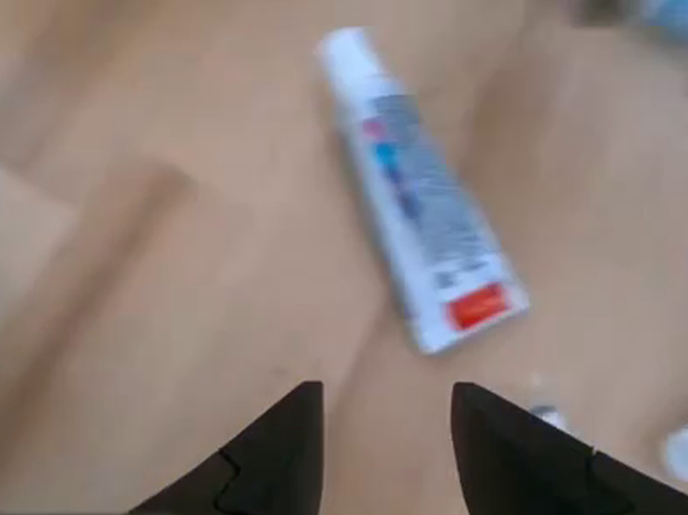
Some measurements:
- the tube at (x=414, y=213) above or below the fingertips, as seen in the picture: above
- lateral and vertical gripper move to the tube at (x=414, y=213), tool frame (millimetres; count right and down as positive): [12, -27]
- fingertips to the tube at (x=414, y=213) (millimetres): 76
